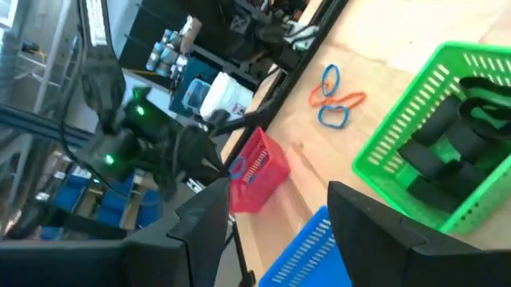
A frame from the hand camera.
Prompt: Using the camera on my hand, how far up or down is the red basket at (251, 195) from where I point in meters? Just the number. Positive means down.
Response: +0.20

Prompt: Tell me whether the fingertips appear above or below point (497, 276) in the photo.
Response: above

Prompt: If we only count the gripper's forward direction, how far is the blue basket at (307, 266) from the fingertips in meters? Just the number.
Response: 0.16

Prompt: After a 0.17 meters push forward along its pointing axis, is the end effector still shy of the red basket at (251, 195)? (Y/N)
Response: Y

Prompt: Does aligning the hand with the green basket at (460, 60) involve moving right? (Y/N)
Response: Y

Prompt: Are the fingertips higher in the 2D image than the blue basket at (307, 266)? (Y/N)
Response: Y

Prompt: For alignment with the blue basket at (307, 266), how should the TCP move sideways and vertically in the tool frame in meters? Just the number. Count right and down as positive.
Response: +0.06, +0.21

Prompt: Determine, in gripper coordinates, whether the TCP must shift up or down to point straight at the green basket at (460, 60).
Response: up

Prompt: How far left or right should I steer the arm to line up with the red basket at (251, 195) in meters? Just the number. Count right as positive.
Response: -0.02

